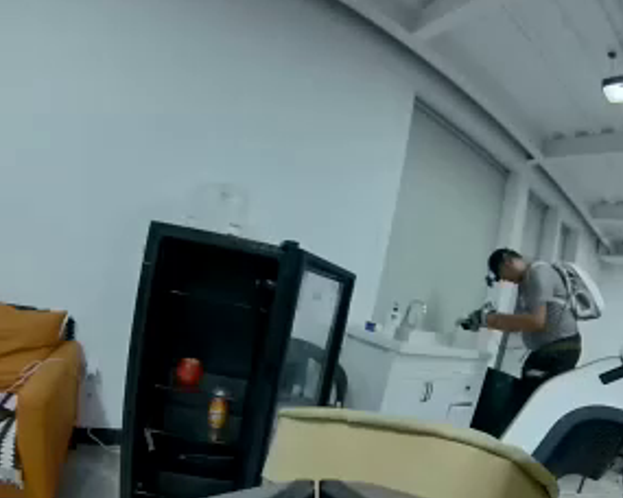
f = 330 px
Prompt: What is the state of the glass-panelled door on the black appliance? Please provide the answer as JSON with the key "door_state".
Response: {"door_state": "open"}

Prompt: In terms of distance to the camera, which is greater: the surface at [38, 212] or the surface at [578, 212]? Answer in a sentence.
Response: In this photo, of the surface at [38, 212] and the surface at [578, 212], the more distant one is the surface at [578, 212].

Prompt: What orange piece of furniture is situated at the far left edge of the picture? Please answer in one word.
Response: Sofa

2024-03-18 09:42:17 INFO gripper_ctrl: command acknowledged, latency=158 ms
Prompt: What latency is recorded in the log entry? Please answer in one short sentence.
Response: The recorded latency is 158 ms.

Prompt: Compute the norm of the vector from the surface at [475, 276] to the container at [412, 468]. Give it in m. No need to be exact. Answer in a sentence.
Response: distance from the surface at [475, 276] to the container at [412, 468] is roughly 3.1 m

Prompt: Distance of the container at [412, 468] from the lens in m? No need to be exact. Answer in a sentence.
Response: The container at [412, 468] sits 0.1 m from the camera.

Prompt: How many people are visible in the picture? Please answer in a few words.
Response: One person

